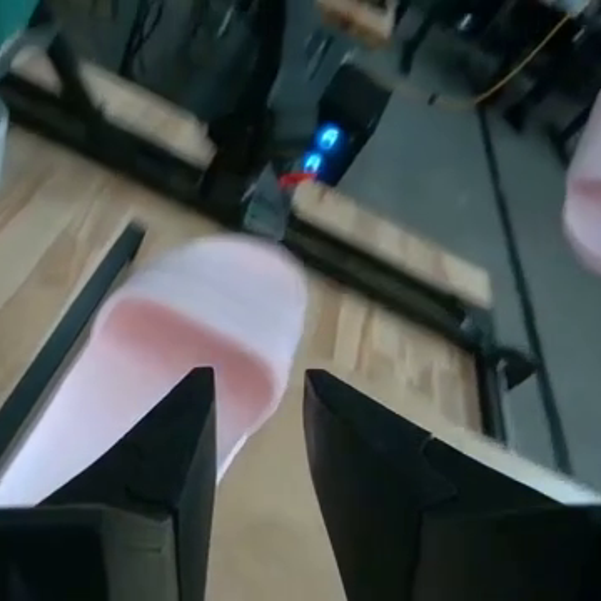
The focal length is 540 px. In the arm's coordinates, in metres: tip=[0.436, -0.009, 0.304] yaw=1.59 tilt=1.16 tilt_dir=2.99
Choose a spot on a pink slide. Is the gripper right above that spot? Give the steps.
Pink slide: pixel (207, 309)
Spot straight below the gripper: below the picture
Gap right in the picture ≈ 0.020 m
Gap up in the picture ≈ 0.112 m
Picture right, in the arm's axes = (cos(yaw), sin(yaw)) = (cos(1.59), sin(1.59)) = (-0.019, 1.000)
Picture up, in the arm's axes = (-sin(yaw), cos(yaw)) = (-1.000, -0.019)
Move = gap right × picture right + gap up × picture up = 0.020 × (-0.019, 1.000) + 0.112 × (-1.000, -0.019) = (-0.112, 0.018) m
Goal = tip + move = (0.436, -0.009) + (-0.112, 0.018) = (0.324, 0.009) m
Distance to move = √((-0.112)² + 0.018²) = 0.113 m
Lined up (within 0.02 m)? 0.113 ≥ 0.02, so no
